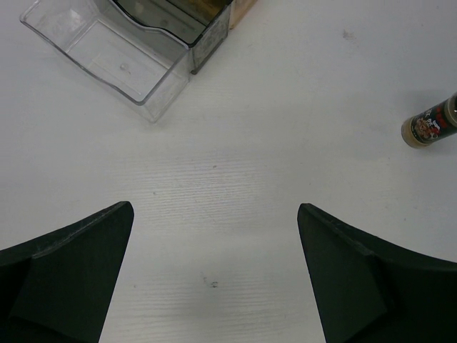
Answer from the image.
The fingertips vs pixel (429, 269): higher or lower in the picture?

Higher

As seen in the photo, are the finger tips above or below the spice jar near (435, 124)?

Below

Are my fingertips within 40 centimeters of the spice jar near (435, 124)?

Yep

